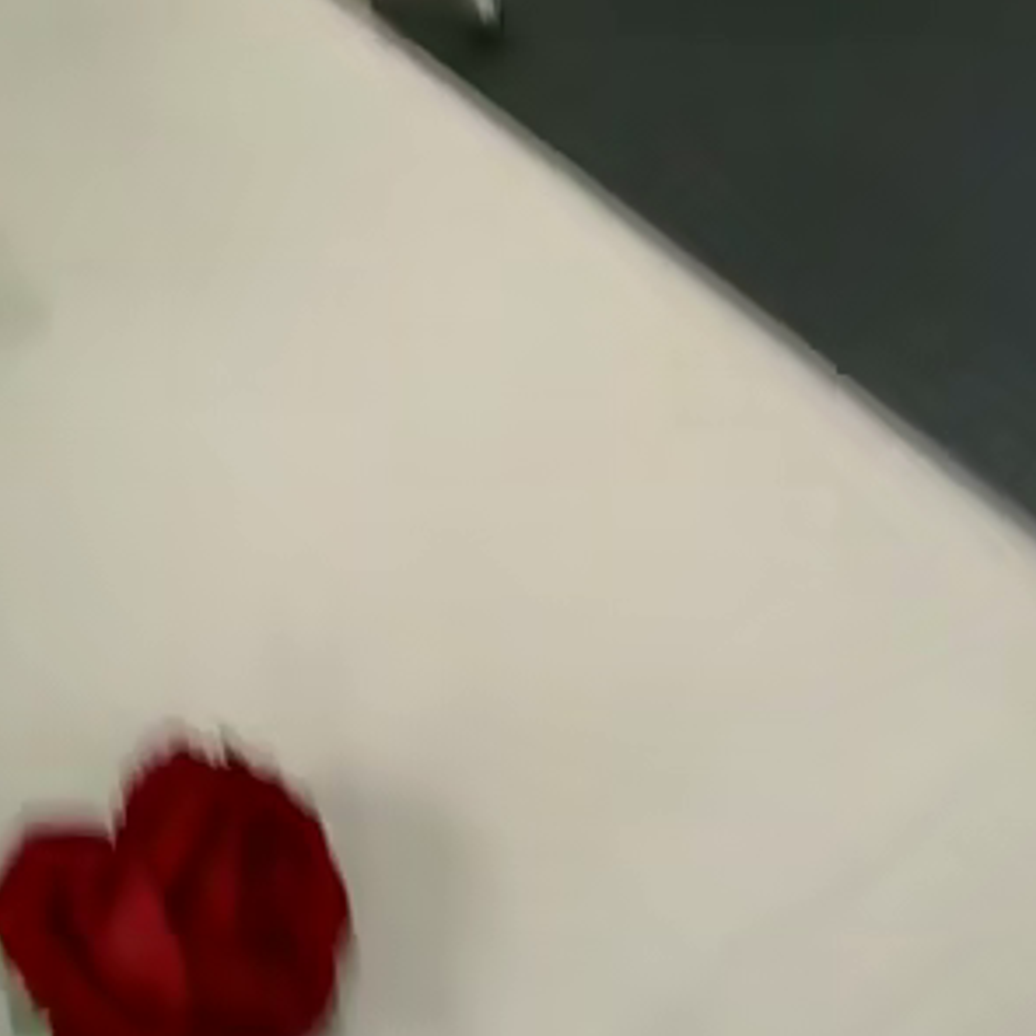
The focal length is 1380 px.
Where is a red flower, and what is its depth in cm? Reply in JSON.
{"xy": [176, 911], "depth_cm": 33.4}
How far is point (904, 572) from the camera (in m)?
0.384
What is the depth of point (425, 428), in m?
0.463
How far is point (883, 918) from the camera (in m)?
0.341
